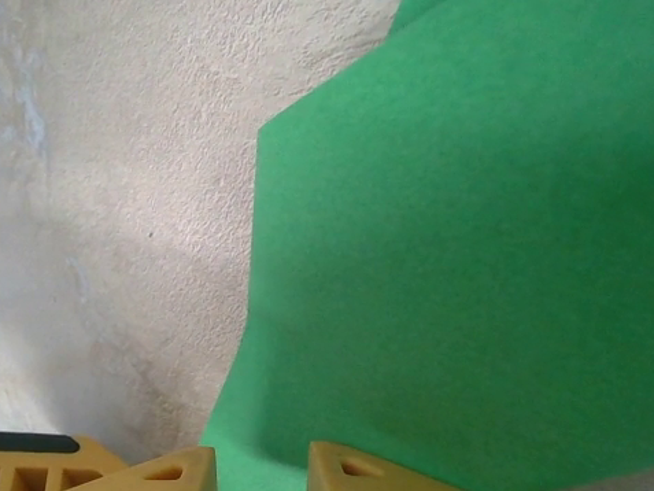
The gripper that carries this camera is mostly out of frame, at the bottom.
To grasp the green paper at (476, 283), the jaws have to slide right.
